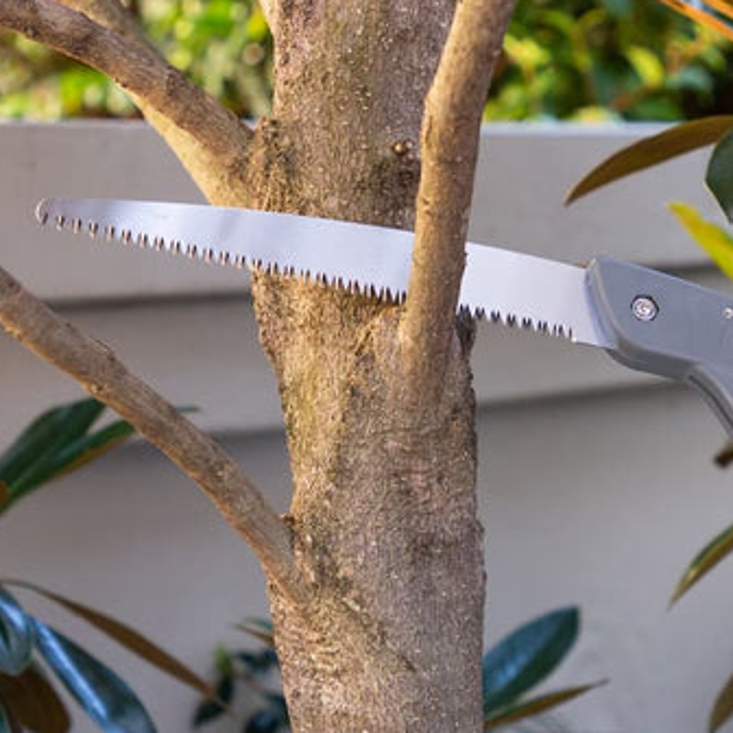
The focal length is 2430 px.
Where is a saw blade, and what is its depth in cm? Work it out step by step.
Pixel: (341, 256)
Opposite edges: (40, 203), (590, 304)
Span in pixels = √((590 − 40)² + (304 − 203)²) = 559 px
True span ≈ 17.7 cm
Depth = focal length × true span ÷ span in pixels = 2430 × 17.7 ÷ 559 = 76.9 cm
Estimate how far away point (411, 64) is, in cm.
79.3
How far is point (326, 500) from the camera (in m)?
0.78
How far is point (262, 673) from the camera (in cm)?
118.3
